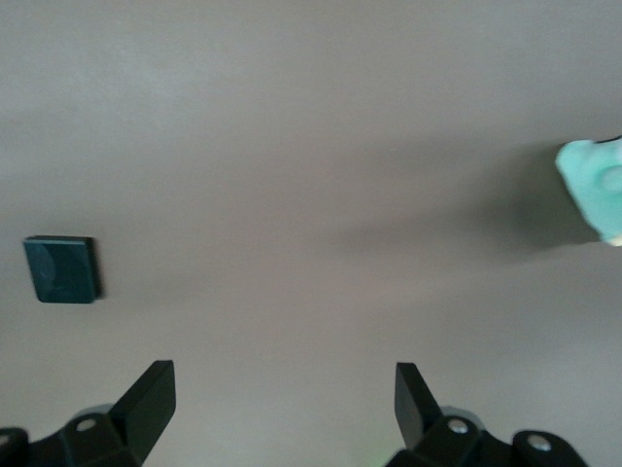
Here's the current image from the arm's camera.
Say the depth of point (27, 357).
506 mm
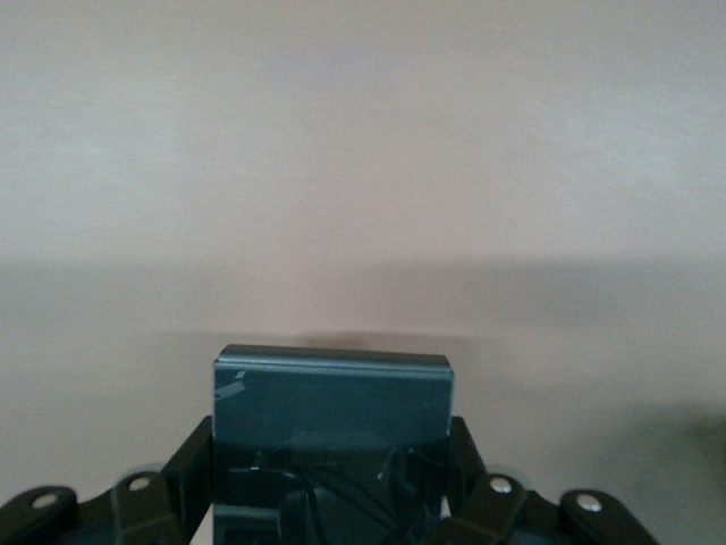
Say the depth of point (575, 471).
209 mm
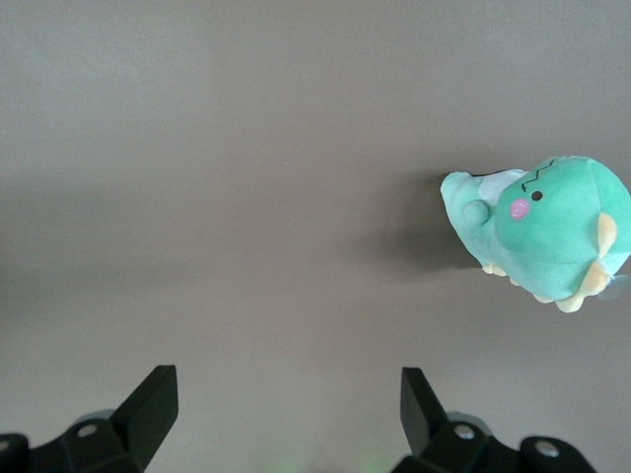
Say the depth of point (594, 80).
423 mm
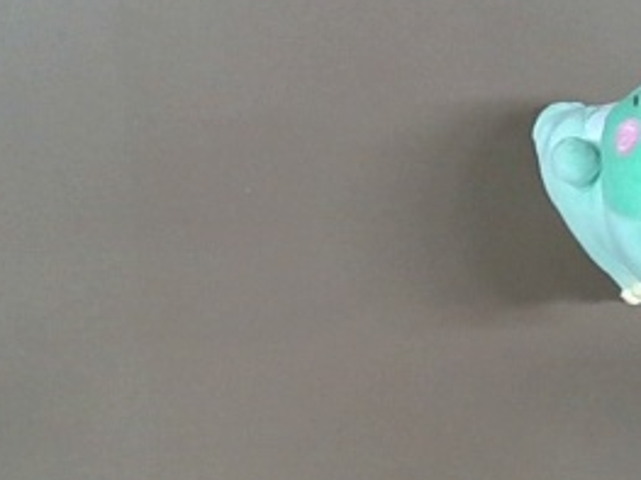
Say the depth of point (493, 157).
584 mm
